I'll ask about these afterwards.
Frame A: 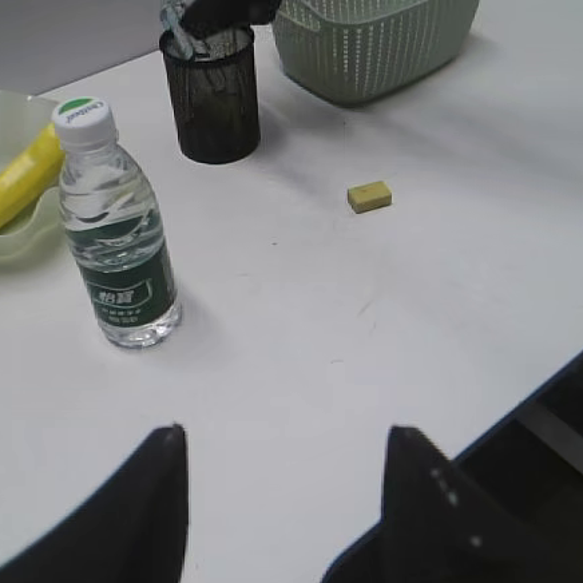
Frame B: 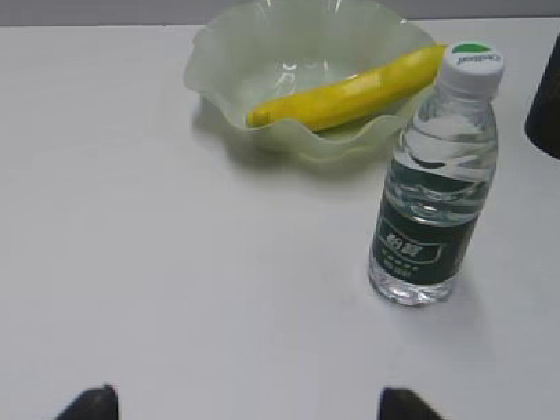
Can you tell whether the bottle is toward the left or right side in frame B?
Right.

